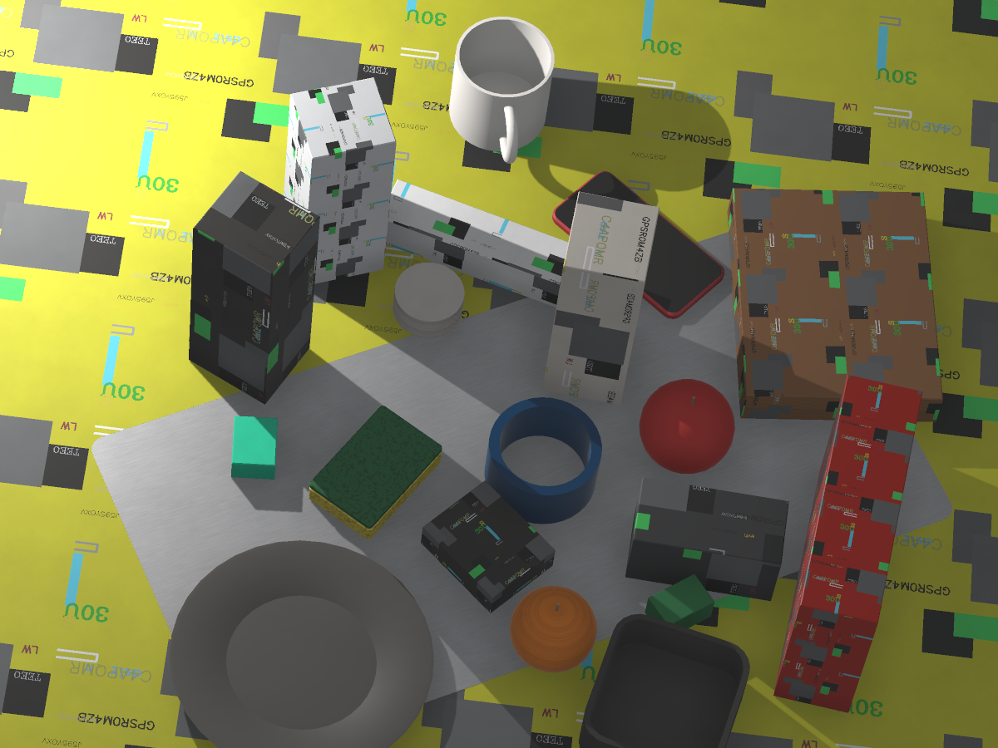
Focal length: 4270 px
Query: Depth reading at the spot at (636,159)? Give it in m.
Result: 3.72
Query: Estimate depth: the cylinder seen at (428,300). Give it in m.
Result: 3.60
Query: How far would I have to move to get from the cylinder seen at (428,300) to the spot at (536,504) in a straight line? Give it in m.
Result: 0.22
